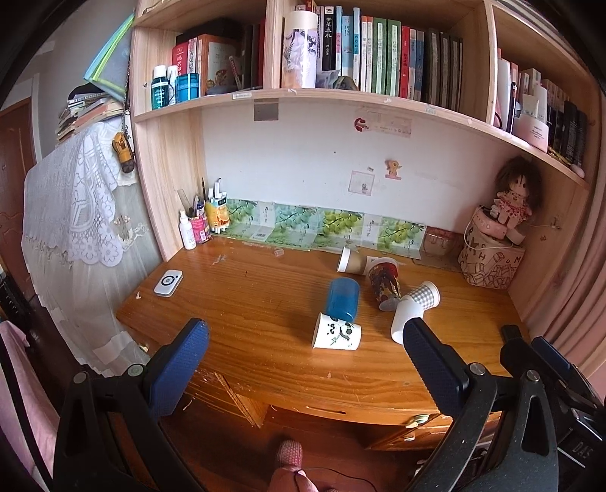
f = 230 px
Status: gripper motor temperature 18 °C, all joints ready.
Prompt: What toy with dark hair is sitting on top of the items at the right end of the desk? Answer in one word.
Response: Doll

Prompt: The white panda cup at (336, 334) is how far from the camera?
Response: Roughly 41.0cm.

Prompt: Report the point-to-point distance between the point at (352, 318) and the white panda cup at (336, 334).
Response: roughly 7.2cm

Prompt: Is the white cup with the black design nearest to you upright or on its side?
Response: It is lying on its side.

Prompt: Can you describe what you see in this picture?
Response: Two dark gripper arms reach toward a wooden desk with several cups grouped on it, beneath a shelf of books, with a lace-covered object to the left and a pink curtain to the right.

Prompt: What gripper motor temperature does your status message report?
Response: 18 °C

